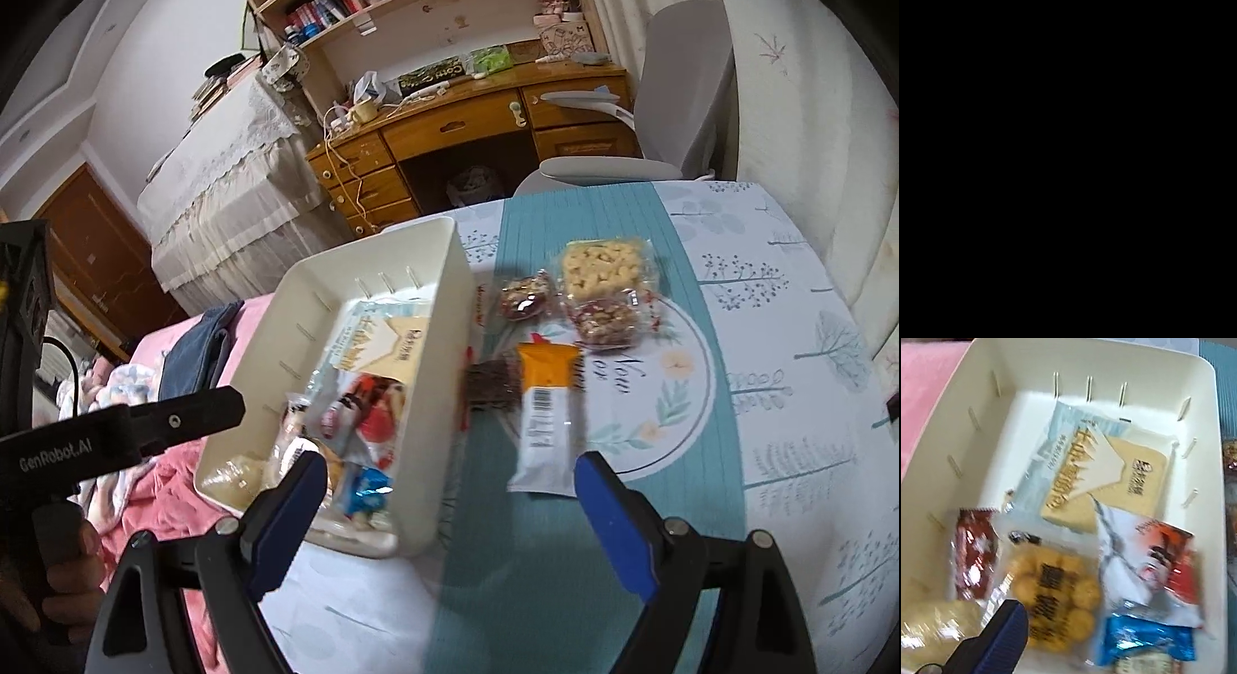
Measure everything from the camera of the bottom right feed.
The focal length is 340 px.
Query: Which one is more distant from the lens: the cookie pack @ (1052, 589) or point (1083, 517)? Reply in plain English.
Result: Point (1083, 517) is more distant.
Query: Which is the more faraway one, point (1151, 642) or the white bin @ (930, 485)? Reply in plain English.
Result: The more distant is the white bin @ (930, 485).
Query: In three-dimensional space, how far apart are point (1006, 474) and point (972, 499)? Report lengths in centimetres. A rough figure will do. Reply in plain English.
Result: ~4 cm
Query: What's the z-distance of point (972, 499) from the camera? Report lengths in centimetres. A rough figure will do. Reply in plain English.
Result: 33 cm or so.
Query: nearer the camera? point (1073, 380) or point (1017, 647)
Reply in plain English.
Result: Should be point (1017, 647).
